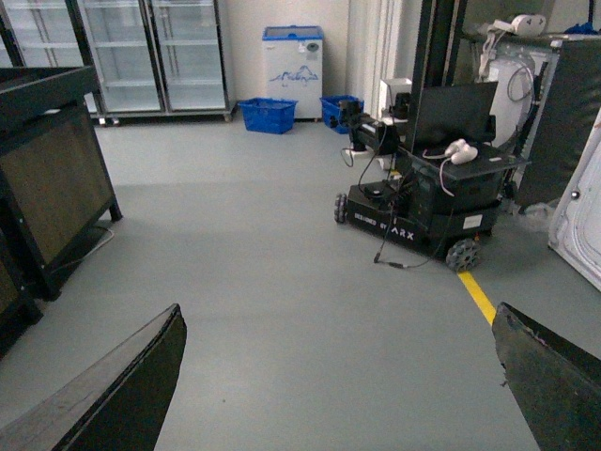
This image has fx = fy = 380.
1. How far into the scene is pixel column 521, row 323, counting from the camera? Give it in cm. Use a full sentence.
Relative to the camera, pixel column 521, row 323 sits at a depth of 8.8 cm.
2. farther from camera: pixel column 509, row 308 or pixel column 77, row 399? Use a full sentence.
Of pixel column 509, row 308 and pixel column 77, row 399, the one sitting further away is pixel column 509, row 308.
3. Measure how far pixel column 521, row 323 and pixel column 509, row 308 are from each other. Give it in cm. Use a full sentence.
The straight-line distance between pixel column 521, row 323 and pixel column 509, row 308 is 0.6 cm.
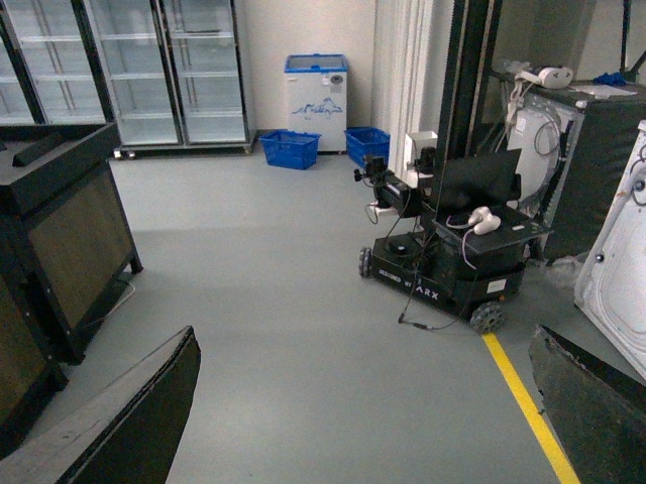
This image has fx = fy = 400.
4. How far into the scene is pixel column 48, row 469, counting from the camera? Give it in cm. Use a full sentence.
Relative to the camera, pixel column 48, row 469 sits at a depth of 6.1 cm.
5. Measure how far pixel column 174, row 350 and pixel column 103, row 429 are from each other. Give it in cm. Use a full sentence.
The straight-line distance between pixel column 174, row 350 and pixel column 103, row 429 is 2.3 cm.
